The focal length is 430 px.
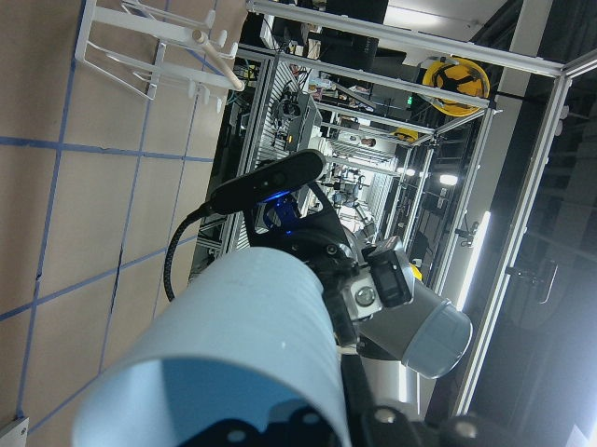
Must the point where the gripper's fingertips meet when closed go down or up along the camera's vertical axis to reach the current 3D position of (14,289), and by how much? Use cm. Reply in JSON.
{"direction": "down", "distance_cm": 3.1}

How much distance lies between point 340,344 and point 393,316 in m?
0.188

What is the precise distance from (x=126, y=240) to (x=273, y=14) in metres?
0.815

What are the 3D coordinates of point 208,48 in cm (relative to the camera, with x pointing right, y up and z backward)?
(-13.1, 25.0, -61.1)

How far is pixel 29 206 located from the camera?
58.3 centimetres

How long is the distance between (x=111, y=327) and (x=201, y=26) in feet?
2.082

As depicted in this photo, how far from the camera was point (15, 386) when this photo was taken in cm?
65.0

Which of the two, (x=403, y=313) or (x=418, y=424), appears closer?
(x=418, y=424)

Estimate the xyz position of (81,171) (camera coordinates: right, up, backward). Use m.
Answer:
(-0.344, 0.084, -0.678)

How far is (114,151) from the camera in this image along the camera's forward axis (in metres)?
0.754

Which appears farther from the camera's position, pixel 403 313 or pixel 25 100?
pixel 25 100

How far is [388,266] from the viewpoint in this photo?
21.9 cm

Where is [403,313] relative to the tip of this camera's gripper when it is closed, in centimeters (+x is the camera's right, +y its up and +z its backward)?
(8.0, -2.2, -23.1)

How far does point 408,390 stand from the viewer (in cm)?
47.2

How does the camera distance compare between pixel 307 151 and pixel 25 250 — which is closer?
pixel 307 151

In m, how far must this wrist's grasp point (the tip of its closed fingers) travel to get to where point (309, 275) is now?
0.056

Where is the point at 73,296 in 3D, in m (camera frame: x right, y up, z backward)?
(-0.392, -0.123, -0.744)

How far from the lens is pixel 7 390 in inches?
24.99

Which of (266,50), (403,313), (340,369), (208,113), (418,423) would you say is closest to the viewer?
(418,423)

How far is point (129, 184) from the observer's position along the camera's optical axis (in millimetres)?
837

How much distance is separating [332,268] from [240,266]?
3.42 inches

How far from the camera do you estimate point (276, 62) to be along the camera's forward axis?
1.867m

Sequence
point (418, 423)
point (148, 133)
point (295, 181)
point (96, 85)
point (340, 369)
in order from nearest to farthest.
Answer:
point (418, 423) < point (340, 369) < point (295, 181) < point (96, 85) < point (148, 133)

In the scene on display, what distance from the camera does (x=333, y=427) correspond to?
10.6 cm

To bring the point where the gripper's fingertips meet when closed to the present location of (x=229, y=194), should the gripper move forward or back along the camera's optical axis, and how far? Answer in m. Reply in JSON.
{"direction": "forward", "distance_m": 0.148}

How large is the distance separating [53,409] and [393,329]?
690 millimetres

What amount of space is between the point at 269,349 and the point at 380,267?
107mm
